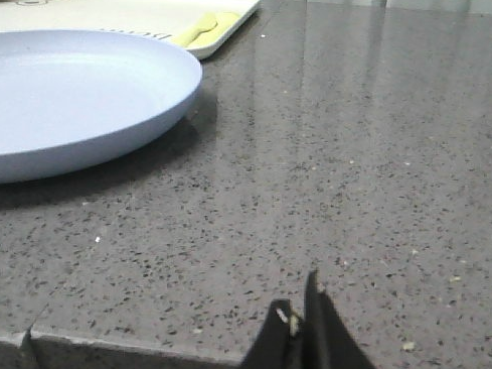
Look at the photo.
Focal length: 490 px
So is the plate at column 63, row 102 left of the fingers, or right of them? left
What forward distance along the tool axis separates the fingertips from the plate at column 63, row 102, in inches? 10.5 inches
